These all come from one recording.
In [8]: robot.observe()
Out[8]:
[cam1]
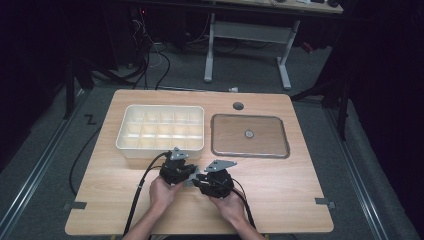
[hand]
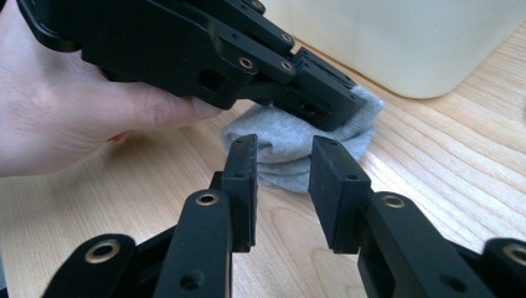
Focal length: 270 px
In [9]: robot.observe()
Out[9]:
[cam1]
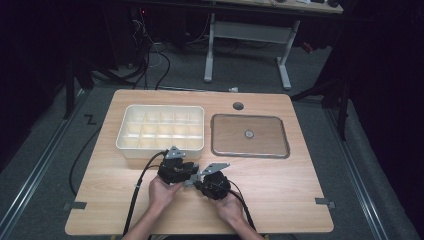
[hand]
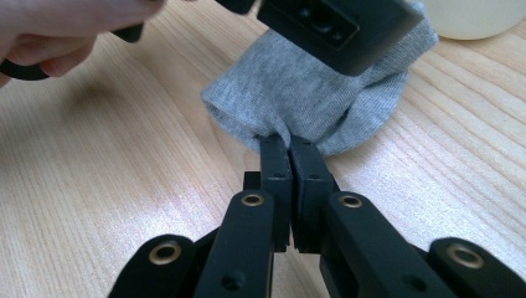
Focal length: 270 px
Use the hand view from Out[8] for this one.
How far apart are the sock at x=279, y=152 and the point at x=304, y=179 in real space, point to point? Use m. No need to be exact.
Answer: 0.03
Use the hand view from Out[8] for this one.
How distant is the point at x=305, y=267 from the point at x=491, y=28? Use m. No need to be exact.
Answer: 0.15
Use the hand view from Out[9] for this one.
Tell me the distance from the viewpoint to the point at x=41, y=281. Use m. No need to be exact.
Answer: 0.11
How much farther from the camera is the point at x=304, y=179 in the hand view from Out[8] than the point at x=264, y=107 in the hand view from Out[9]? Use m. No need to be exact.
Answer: 0.04
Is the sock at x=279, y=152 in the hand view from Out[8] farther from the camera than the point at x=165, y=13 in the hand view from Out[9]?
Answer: no
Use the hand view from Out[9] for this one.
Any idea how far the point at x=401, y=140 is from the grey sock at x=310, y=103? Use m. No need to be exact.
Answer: 0.05
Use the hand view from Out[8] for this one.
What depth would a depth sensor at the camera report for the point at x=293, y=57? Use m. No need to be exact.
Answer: 0.12
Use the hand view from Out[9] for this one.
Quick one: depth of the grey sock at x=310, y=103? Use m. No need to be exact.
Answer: 0.09
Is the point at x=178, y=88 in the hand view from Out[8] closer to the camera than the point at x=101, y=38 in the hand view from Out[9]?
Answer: yes
